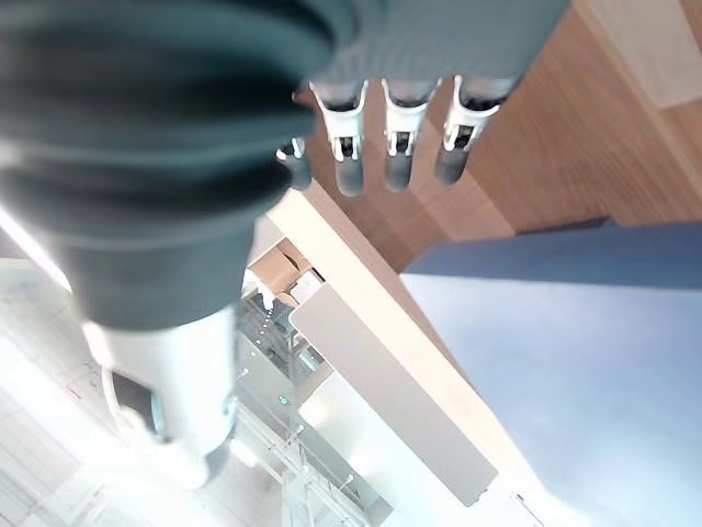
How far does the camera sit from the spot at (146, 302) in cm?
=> 7.3
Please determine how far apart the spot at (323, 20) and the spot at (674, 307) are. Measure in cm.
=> 14.2
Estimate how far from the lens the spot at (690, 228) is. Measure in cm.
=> 13.0
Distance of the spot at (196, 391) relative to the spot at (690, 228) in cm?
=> 18.9
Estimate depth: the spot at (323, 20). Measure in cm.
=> 6.1
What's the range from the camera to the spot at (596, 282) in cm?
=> 14.3
